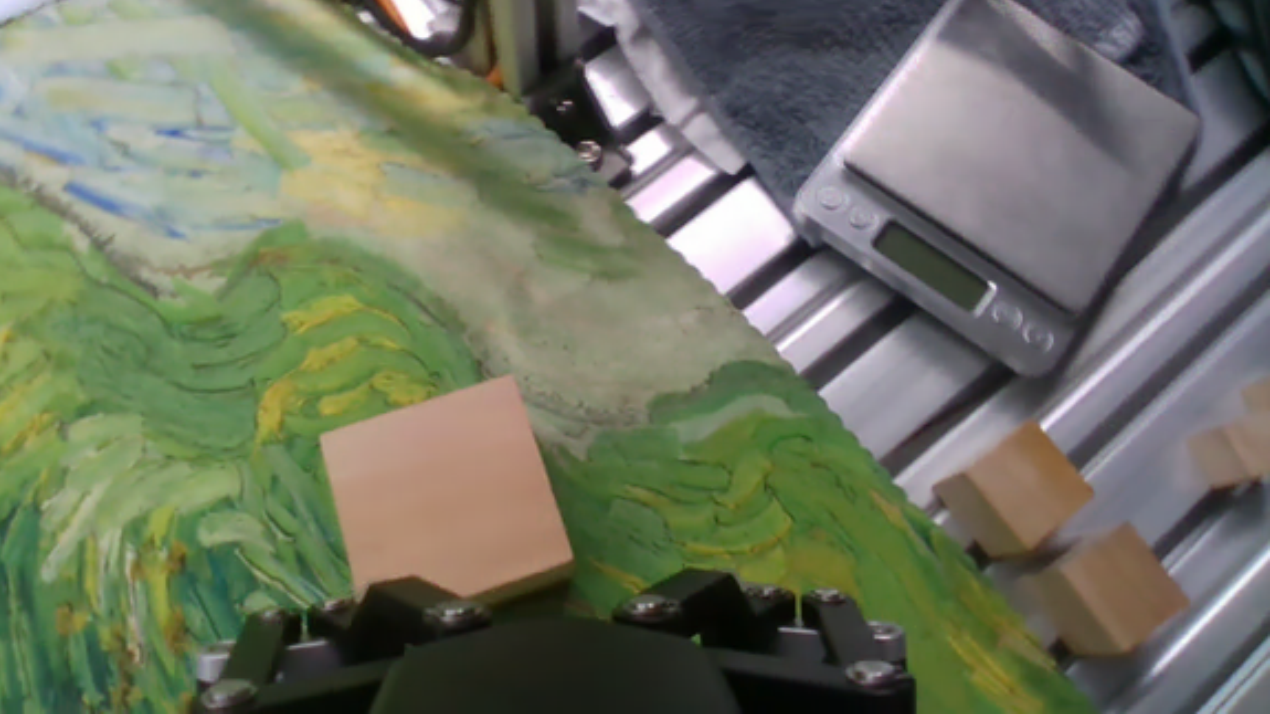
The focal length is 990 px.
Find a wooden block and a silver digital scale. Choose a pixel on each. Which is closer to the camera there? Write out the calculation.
Wooden block: pixel (442, 494), depth ≈ 28.5 cm
Silver digital scale: pixel (983, 191), depth ≈ 36.3 cm
Depths: 28.5 < 36.3
Closer to the camera: wooden block
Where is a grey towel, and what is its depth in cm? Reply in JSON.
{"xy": [787, 3], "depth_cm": 39.3}
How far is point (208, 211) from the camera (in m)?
0.38
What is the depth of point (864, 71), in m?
0.40
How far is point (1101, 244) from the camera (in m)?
0.36
